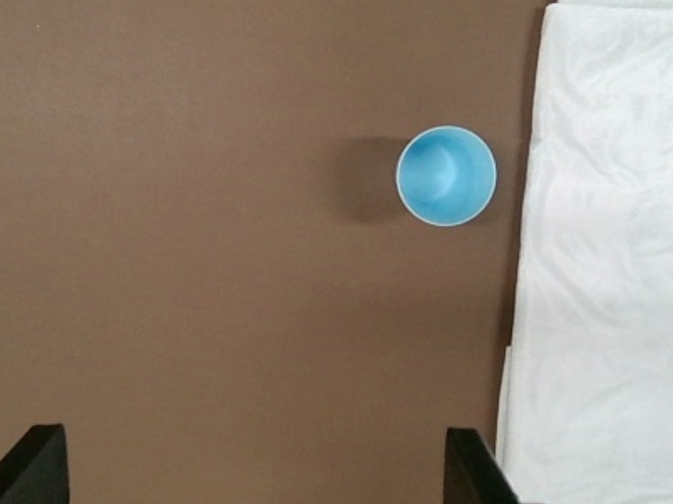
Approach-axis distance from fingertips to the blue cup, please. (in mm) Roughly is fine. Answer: 418
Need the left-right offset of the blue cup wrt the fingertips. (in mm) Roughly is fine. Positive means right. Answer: 142
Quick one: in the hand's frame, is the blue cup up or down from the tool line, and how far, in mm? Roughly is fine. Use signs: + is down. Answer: -73
